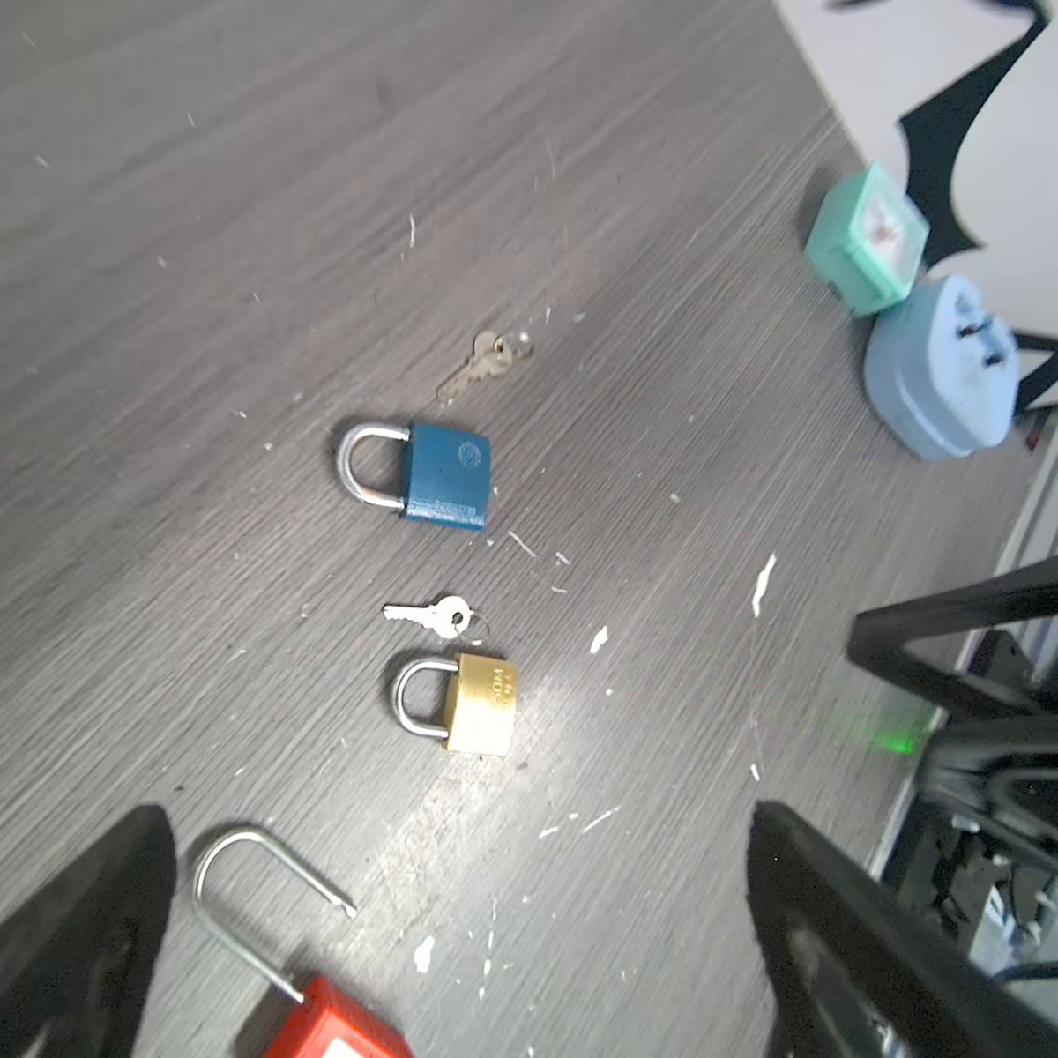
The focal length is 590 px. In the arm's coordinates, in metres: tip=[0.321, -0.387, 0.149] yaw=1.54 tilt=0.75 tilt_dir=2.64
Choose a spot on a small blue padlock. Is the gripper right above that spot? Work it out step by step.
Small blue padlock: pixel (447, 460)
Where the gripper would land: (302, 722)
Error right in the image ≈ 0.050 m
Error up in the image ≈ 0.094 m
Image right, in the arm's axes = (cos(yaw), sin(yaw)) = (cos(1.54), sin(1.54)) = (0.031, 1.000)
Image up, in the arm's axes = (-sin(yaw), cos(yaw)) = (-1.000, 0.031)
Move = error right × image right + error up × image up = 0.050 × (0.031, 1.000) + 0.094 × (-1.000, 0.031) = (-0.092, 0.053) m
Target = tip + move = (0.321, -0.387) + (-0.092, 0.053) = (0.229, -0.334) m
Length of the move = √((-0.092)² + 0.053²) = 0.106 m
Lined up (within 0.02 m)? 0.106 ≥ 0.02, so no
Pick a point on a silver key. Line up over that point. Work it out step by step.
Silver key: pixel (447, 614)
Where the gripper would land: (302, 722)
Error right in the image ≈ 0.057 m
Error up in the image ≈ 0.037 m
Image right, in the arm's axes = (cos(yaw), sin(yaw)) = (cos(1.54), sin(1.54)) = (0.031, 1.000)
Image up, in the arm's axes = (-sin(yaw), cos(yaw)) = (-1.000, 0.031)
Move = error right × image right + error up × image up = 0.057 × (0.031, 1.000) + 0.037 × (-1.000, 0.031) = (-0.035, 0.058) m
Target = tip + move = (0.321, -0.387) + (-0.035, 0.058) = (0.286, -0.329) m
Length of the move = √((-0.035)² + 0.058²) = 0.068 m
Lined up already (within 0.02 m)? 0.068 ≥ 0.02, so no
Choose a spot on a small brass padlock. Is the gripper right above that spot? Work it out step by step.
Small brass padlock: pixel (476, 729)
Where the gripper would land: (302, 722)
Error right in the image ≈ 0.066 m
Error up in the image ≈ -0.005 m
Image right, in the arm's axes = (cos(yaw), sin(yaw)) = (cos(1.54), sin(1.54)) = (0.031, 1.000)
Image up, in the arm's axes = (-sin(yaw), cos(yaw)) = (-1.000, 0.031)
Move = error right × image right + error up × image up = 0.066 × (0.031, 1.000) + (-0.005) × (-1.000, 0.031) = (0.007, 0.066) m
Target = tip + move = (0.321, -0.387) + (0.007, 0.066) = (0.328, -0.321) m
Length of the move = √(0.007² + 0.066²) = 0.066 m
Lined up (within 0.02 m)? 0.066 ≥ 0.02, so no
